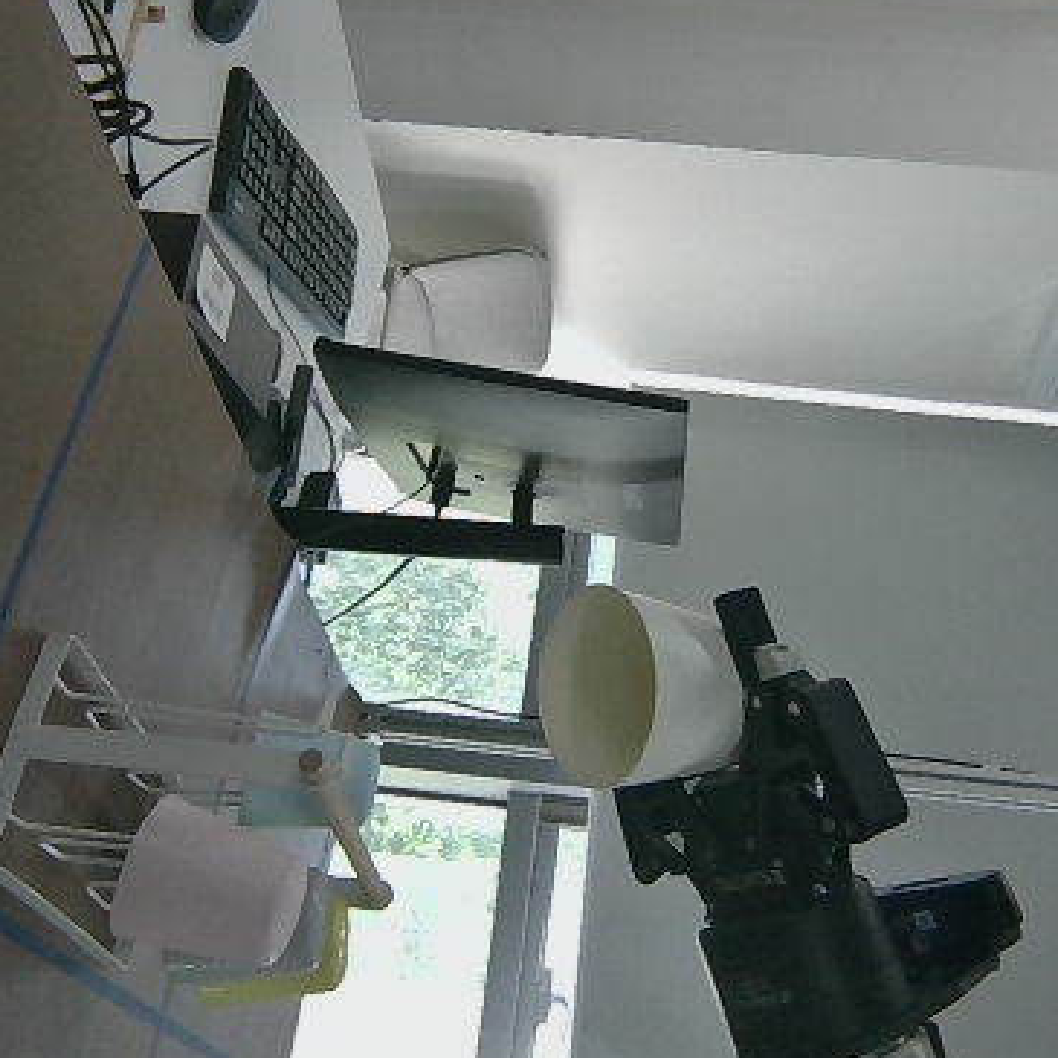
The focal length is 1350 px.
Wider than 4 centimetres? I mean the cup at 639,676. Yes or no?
Yes
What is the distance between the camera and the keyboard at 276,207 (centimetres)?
Depth: 136.1 centimetres.
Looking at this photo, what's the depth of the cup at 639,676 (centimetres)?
55.6 centimetres or so.
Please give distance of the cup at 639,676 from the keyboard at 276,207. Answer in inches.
They're about 36.8 inches apart.
